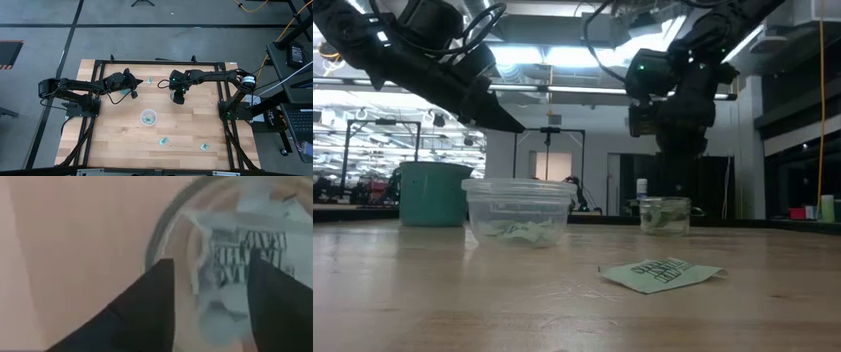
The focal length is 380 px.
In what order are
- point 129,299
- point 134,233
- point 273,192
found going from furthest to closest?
point 134,233, point 273,192, point 129,299

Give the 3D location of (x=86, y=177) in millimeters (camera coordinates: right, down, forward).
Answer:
(-31, -39, 168)

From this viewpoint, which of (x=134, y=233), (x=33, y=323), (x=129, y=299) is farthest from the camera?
(x=33, y=323)

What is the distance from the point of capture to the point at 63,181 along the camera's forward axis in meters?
0.172

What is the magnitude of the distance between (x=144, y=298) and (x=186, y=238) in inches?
2.11

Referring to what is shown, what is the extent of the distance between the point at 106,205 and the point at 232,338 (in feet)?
0.262

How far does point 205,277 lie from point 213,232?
0.051 feet

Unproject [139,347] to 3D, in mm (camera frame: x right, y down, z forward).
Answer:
(-3, 14, 65)

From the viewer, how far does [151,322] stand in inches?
2.94

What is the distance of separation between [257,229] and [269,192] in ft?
0.050

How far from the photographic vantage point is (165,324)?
0.304ft

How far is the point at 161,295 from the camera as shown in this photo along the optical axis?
3.39 inches

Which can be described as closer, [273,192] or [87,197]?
[273,192]

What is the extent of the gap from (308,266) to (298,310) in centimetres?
5.3

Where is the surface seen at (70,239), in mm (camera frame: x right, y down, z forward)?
(-40, -12, 176)

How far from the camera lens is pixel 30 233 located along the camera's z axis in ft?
0.593

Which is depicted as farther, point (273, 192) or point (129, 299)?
point (273, 192)

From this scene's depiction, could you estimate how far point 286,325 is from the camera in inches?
3.12

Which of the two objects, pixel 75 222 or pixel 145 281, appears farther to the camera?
pixel 75 222

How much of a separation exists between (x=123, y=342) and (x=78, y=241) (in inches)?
4.58

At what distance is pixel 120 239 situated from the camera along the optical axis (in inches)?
6.67

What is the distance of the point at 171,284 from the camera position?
100 mm

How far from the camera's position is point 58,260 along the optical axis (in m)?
0.180
